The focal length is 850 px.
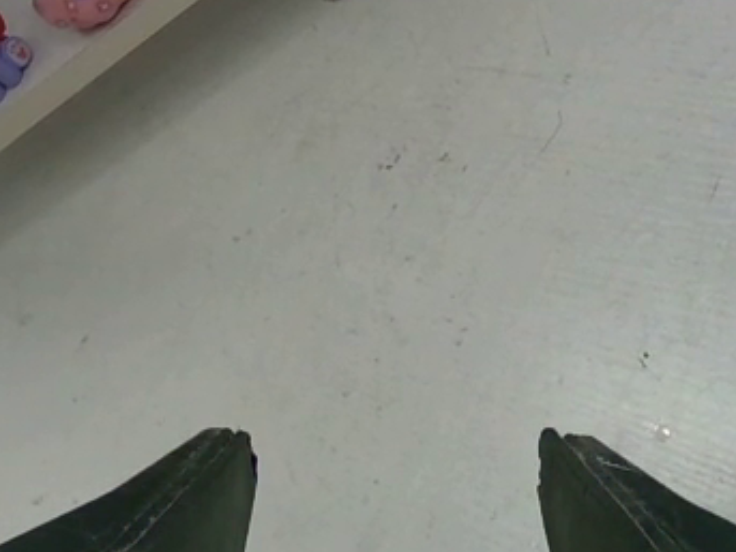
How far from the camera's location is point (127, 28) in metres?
0.397

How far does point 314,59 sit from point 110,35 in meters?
0.095

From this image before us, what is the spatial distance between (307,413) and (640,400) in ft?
0.429

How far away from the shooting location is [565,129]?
1.063 ft

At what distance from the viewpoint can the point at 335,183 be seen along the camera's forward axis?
37.6cm

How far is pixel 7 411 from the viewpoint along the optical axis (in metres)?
0.432

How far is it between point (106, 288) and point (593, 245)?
0.249 m

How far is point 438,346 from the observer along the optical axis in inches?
12.43

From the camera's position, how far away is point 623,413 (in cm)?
27.0

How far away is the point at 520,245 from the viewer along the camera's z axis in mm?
315

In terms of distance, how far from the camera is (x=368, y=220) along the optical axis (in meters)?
0.358

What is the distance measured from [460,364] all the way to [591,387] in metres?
0.050

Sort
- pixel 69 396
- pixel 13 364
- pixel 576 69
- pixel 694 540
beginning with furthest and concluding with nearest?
pixel 13 364
pixel 69 396
pixel 576 69
pixel 694 540

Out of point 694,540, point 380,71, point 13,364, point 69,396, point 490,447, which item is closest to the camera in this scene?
point 694,540

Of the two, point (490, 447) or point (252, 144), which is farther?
point (252, 144)

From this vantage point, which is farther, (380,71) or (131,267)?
(131,267)

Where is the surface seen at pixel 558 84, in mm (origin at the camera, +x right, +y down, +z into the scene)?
(75, -75, 333)

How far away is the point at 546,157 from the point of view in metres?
0.324

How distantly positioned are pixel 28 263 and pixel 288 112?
177mm

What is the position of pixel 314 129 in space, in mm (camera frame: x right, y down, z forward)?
(-24, -67, 395)

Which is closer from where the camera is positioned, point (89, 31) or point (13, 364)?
point (89, 31)

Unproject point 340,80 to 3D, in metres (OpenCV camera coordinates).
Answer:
(-0.013, -0.091, 0.399)
